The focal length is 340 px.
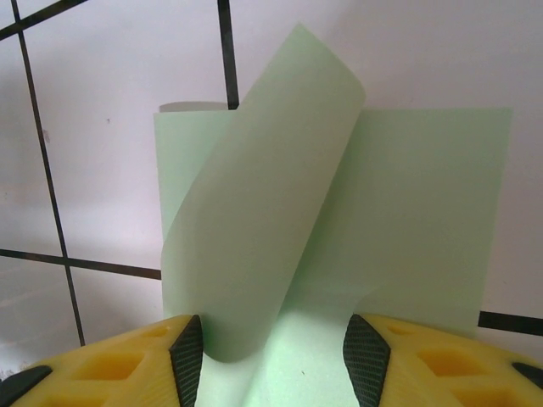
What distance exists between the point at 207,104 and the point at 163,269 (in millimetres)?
60

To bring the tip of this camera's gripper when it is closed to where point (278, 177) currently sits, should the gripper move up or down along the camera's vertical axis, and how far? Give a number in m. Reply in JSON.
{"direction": "up", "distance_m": 0.042}

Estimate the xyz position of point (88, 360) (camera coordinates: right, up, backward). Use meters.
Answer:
(-0.037, -0.031, -0.067)

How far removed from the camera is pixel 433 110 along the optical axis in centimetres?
7.3

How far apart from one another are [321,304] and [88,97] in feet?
0.364

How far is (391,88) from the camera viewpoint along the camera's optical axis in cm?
7.6

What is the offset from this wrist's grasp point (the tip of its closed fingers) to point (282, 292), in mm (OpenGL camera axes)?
(1, 10, -2)

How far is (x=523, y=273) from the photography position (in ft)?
0.232

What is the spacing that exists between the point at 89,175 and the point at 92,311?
0.205 ft

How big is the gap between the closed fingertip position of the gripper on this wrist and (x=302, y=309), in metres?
0.010

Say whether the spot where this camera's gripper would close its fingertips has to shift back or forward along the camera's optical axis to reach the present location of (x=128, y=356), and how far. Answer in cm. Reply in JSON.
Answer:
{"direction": "back", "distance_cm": 2.3}

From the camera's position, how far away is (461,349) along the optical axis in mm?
69

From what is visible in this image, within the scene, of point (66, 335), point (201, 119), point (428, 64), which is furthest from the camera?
point (66, 335)

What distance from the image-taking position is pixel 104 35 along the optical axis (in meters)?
0.114

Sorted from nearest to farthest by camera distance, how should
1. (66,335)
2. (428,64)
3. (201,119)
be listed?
(428,64)
(201,119)
(66,335)

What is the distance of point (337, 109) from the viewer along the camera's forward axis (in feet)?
0.261

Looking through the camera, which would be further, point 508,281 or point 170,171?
point 170,171

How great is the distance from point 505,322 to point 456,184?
3.3 cm

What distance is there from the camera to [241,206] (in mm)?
92

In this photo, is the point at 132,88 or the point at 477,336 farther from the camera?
the point at 132,88

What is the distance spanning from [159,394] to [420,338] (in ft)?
0.182

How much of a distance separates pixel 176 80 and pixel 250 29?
0.029 metres

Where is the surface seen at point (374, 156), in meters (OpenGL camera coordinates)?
(0.025, 0.012, -0.080)

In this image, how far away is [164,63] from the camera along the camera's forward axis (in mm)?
104

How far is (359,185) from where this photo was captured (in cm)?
8.3

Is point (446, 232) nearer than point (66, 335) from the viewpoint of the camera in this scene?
Yes

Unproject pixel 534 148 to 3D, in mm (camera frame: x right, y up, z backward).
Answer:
(52, 12, -66)
